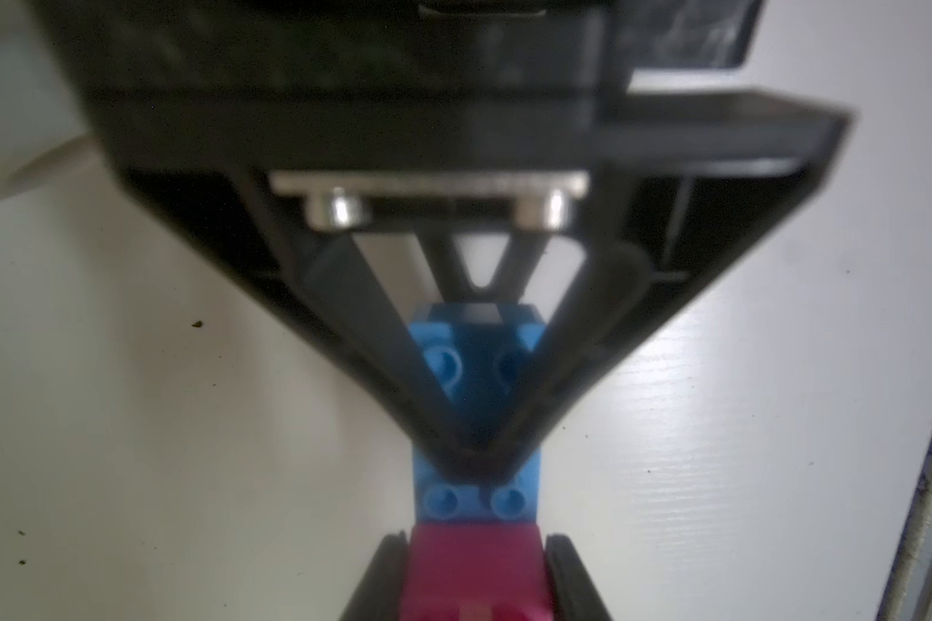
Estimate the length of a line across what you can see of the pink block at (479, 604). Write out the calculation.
Real span ≈ 2.8 cm
Opposite edges: (400, 604), (551, 604)
Span in pixels = 551 - 400 = 151 px
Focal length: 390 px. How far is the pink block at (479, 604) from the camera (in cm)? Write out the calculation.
Distance from the camera = focal length × real span / span in pixels = 390 × 2.8 / 151 = 7.2 cm
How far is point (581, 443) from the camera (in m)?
0.175
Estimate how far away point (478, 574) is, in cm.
7.7
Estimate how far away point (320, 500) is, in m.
0.183
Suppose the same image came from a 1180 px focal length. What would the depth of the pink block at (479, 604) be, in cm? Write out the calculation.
Distance from the camera = focal length × real span / span in pixels = 1180 × 2.8 / 151 = 21.9 cm
